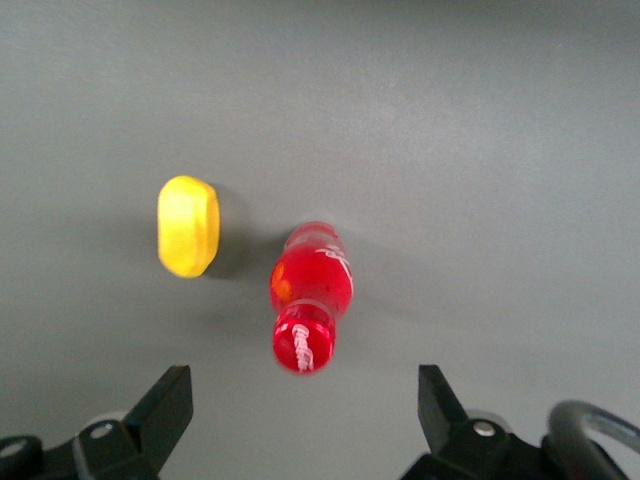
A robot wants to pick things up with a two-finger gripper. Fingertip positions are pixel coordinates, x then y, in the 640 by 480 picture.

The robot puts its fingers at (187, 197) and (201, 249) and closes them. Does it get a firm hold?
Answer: No

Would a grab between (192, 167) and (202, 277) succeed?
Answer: Yes

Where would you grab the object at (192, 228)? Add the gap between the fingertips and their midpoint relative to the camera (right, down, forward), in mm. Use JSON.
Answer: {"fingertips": [[184, 168], [204, 277]], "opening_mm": 90, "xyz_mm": [-105, -13, 311]}

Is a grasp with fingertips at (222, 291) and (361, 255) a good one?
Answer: No

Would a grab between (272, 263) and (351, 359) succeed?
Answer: Yes

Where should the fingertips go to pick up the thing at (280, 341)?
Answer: [[265, 293], [350, 315]]

